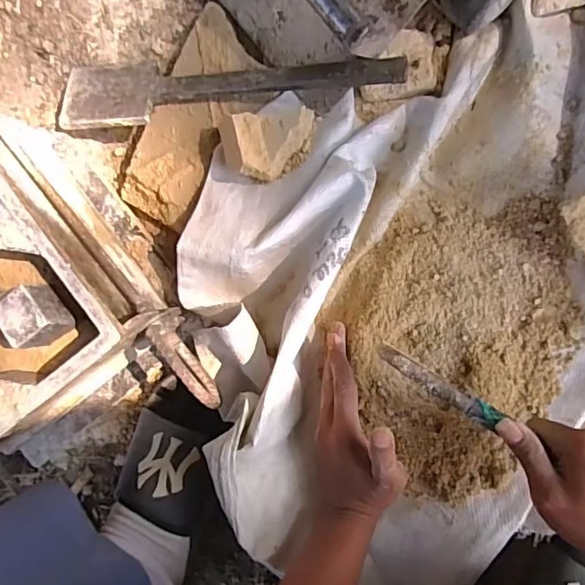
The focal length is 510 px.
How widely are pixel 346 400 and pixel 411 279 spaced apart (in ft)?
0.432

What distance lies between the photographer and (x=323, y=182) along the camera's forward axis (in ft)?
1.466

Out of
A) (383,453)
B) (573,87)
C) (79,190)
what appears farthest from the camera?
(79,190)

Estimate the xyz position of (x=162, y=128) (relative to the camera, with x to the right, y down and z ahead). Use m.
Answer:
(-0.121, -0.152, 0.498)

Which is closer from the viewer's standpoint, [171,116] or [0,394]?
[0,394]

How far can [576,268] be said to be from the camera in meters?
0.462

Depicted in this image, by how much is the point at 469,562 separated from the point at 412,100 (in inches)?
17.14

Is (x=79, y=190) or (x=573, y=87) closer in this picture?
(x=573, y=87)

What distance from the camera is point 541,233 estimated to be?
474 millimetres

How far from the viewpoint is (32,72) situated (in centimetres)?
54.6

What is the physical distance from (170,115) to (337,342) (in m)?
0.261

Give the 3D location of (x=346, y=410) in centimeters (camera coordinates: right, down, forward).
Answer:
(4.8, 10.4, 43.8)

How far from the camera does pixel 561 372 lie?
0.467 metres

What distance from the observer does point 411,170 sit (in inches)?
18.09

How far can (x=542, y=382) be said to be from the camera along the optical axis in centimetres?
46.9

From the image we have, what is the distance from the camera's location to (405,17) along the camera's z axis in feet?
1.393

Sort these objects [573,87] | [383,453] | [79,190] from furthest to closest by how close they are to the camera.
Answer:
[79,190] → [573,87] → [383,453]

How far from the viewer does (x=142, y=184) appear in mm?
509

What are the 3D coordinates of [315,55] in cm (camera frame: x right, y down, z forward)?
(2.2, -20.9, 46.9)

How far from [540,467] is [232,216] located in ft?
1.072

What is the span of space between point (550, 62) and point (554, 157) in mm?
80

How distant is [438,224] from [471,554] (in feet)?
1.028
